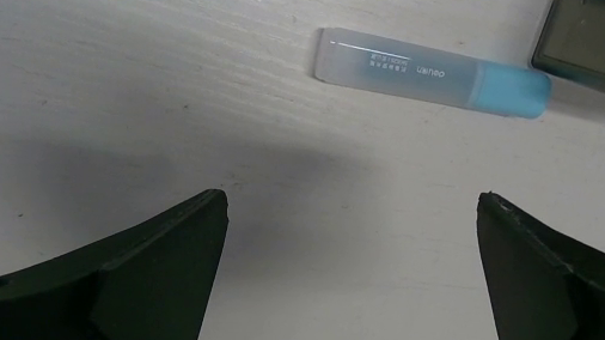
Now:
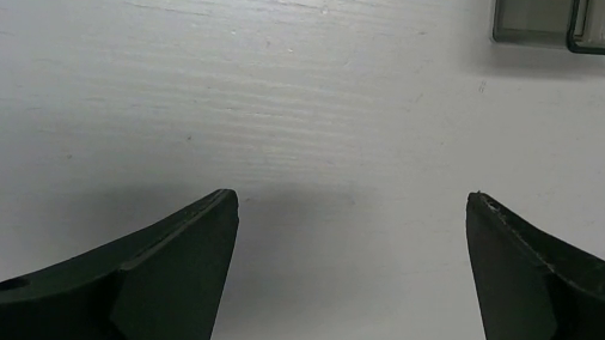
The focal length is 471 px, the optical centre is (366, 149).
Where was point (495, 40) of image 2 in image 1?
[533, 65]
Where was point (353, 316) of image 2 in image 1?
[320, 319]
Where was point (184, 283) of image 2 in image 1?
on the gripper
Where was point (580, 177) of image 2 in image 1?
[577, 220]
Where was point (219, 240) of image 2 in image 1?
on the gripper
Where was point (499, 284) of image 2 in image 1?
on the gripper
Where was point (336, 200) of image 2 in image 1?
[330, 200]
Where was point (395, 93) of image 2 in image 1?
[417, 101]
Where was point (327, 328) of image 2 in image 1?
[290, 327]
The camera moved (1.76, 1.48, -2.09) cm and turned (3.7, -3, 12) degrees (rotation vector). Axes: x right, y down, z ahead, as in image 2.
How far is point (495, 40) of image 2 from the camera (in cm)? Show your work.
Match in image 1: (533, 65)
Lens distortion: small
With the camera's turn undone = (533, 65) rotated by (-3.7, 3, -12) degrees = (541, 59)
Shift in x = 541 - 495 = 46 px
Pixels from centre = 541 - 366 = 175 px
Depth = (focal length × move right - pixels from centre × move ahead) / shift = (471 × 1.76 - 175 × (-2.09)) / 46 = (828.96 - (-365.75)) / 46 = 1194.71 / 46 = 26.0 cm
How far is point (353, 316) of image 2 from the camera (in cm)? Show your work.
Match in image 1: (320, 319)
Lens distortion: small
With the camera's turn undone = (320, 319) rotated by (-3.7, 3, -12) degrees = (384, 357)
Shift in y = 357 - 316 = 41 px
Pixels from centre = 357 - 149 = 208 px
Depth = (focal length × move down - pixels from centre × move ahead) / shift = (471 × 1.48 - 208 × (-2.09)) / 41 = (697.08 - (-434.72)) / 41 = 1131.8 / 41 = 27.6 cm
